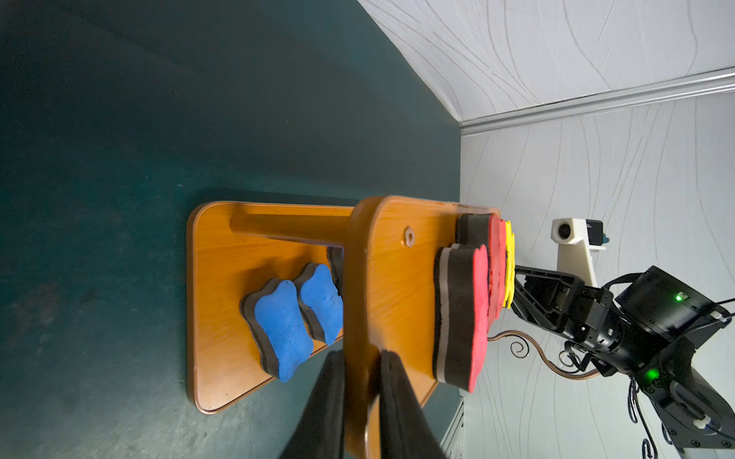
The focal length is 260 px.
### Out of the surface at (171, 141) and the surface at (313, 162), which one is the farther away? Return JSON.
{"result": "surface at (313, 162)"}

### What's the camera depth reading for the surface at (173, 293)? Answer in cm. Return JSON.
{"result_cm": 16.0}

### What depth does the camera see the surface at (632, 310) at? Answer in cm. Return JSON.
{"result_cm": 29.4}

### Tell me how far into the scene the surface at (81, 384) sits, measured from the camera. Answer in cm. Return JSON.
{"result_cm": 12.9}

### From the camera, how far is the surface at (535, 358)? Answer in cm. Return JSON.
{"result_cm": 63.0}

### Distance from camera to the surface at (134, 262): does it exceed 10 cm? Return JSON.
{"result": true}

